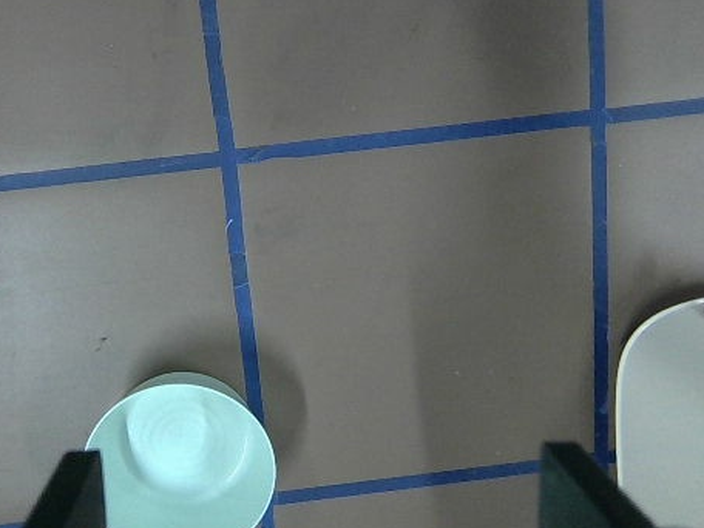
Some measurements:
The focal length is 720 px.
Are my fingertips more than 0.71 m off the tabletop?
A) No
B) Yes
A)
